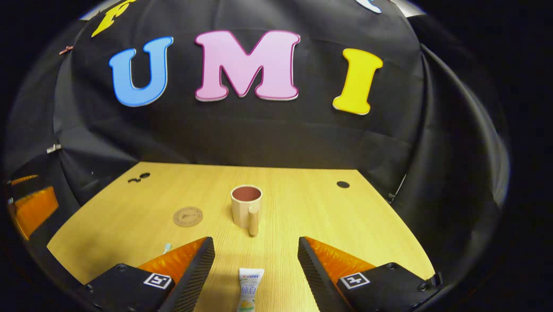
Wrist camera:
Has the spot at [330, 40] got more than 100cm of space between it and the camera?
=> No
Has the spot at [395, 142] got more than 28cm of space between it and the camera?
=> Yes
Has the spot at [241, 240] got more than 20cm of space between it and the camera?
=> Yes
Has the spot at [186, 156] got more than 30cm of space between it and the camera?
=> Yes
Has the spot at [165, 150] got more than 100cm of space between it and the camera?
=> No
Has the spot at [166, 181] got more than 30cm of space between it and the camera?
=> Yes
